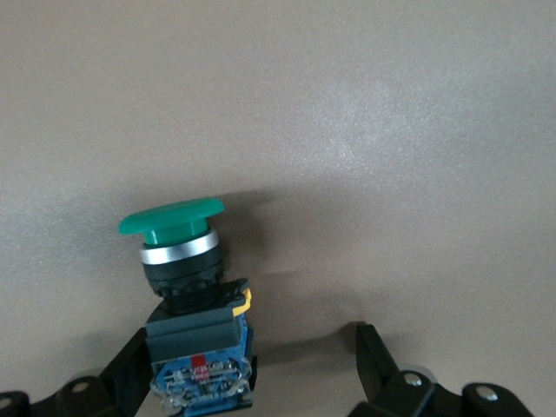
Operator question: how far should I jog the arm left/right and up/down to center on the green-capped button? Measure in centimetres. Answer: 3.0 centimetres left, then 5.8 centimetres up
